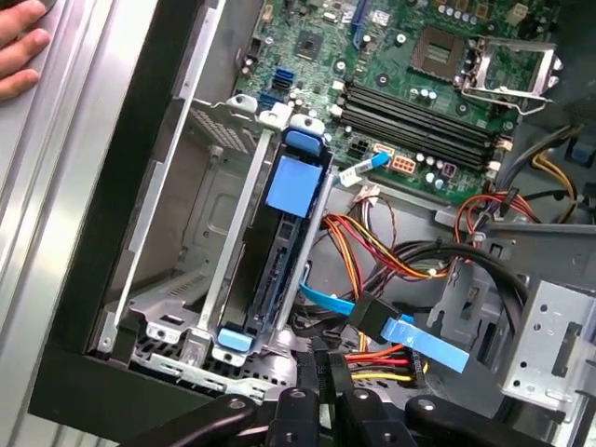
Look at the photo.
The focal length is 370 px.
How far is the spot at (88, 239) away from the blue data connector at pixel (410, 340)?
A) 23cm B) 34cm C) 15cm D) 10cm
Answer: C
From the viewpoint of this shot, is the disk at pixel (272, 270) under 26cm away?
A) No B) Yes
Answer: B
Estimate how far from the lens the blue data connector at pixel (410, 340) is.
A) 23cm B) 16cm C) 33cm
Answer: B
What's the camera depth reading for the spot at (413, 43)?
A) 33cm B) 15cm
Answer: A
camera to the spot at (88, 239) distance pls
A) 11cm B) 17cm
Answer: B
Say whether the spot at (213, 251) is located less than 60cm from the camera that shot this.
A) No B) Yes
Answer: B
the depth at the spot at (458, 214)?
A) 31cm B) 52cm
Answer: A
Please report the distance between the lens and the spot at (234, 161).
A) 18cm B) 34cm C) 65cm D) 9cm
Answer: B
